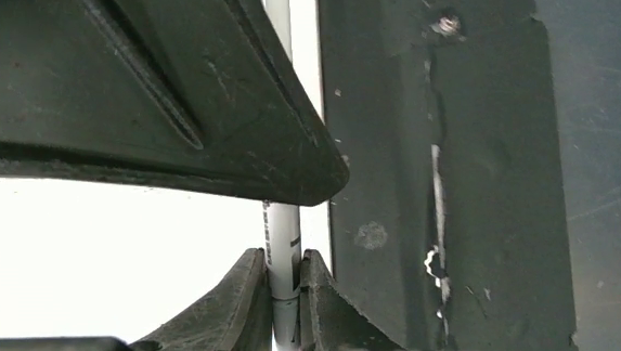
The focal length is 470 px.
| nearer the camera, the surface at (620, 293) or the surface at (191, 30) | The surface at (191, 30) |
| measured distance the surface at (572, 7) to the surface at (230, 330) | 29cm |
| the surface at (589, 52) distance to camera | 28cm |
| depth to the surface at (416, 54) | 28cm |
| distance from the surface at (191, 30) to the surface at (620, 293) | 28cm |
